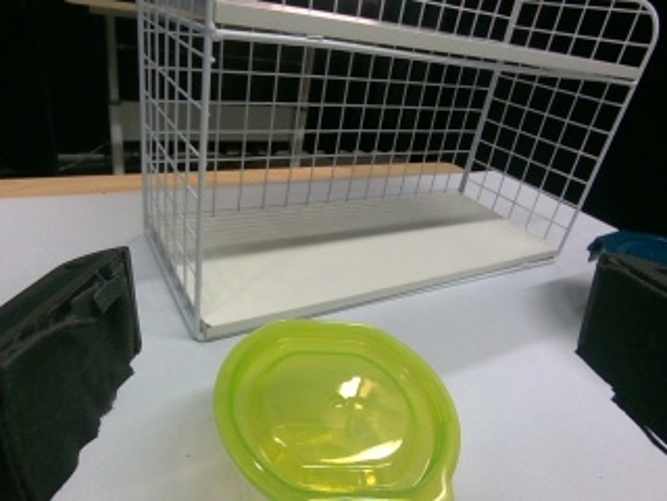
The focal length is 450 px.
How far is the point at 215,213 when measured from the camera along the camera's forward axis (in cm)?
43.1

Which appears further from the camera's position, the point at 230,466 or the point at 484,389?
the point at 484,389

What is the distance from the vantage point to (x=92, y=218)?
16.20 inches

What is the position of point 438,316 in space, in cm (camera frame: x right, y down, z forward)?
(8.5, 5.3, 37.1)

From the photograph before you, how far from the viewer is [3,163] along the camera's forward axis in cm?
166.6

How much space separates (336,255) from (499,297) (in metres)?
0.152

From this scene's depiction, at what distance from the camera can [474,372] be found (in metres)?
0.320

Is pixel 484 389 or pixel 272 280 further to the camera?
pixel 272 280

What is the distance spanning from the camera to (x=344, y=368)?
220 millimetres

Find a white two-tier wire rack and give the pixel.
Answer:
(188,157)

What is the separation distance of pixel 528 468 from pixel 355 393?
0.125 metres

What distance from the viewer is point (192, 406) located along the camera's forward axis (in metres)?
0.253

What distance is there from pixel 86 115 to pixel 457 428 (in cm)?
219.4

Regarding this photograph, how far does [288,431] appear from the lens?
0.183 meters

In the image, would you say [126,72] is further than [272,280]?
Yes

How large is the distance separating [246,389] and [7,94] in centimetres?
186.9

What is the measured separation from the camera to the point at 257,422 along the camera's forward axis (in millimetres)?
182

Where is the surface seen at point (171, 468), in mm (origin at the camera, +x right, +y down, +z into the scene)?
(-80, 107, 218)
